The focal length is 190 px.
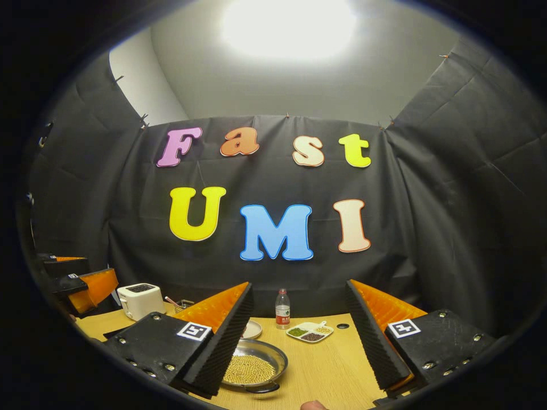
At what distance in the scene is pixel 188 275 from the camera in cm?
80.8

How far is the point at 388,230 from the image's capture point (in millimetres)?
773

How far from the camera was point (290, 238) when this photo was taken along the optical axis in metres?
0.85

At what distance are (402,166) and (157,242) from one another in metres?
1.44

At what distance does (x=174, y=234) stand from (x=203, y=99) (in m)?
2.57

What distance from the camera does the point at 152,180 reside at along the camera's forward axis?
0.95 m

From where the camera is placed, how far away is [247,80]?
194.6cm

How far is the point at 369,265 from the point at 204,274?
81.2 cm

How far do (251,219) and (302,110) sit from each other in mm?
2446

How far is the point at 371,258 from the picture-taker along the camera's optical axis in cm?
75.7

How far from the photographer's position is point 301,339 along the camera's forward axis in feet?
1.60

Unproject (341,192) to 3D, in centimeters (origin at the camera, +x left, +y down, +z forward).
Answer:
(-35.4, -7.4, 90.7)

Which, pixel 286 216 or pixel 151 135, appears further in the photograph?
pixel 151 135

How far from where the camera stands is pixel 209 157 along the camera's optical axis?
1.05 metres

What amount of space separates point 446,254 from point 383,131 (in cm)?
100.7

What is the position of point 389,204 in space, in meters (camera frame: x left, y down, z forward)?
(-0.601, -0.008, 0.816)

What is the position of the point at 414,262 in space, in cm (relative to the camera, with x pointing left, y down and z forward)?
(-63.4, 29.8, 61.0)

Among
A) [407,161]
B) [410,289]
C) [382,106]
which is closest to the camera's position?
[410,289]

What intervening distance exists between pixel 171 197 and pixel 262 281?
2.378ft

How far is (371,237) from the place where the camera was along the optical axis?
2.587 ft

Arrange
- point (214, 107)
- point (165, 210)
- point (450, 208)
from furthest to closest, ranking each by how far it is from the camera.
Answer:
1. point (214, 107)
2. point (165, 210)
3. point (450, 208)

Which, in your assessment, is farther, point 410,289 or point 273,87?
point 273,87

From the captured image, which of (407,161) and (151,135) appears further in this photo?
(151,135)
